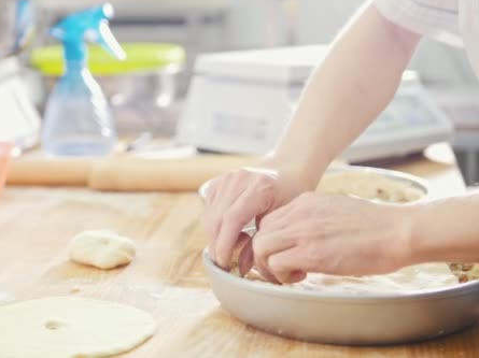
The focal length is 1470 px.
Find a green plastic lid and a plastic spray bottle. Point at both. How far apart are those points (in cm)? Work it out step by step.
Green plastic lid: pixel (110, 62), depth ≈ 234.9 cm
Plastic spray bottle: pixel (81, 89), depth ≈ 208.7 cm
Difference in the image plane ≈ 6.3 cm
Depth difference = 234.9 - 208.7 = 26.2 cm
Distance = √(difference in the image plane² + depth difference²) = √(6.3² + 26.2²) = 26.9 cm
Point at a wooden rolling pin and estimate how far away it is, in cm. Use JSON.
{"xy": [126, 172], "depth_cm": 195.0}
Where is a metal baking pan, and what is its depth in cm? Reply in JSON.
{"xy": [354, 306], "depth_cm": 137.1}
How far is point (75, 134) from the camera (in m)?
2.111
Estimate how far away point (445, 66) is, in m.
2.834
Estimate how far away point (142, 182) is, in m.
1.952
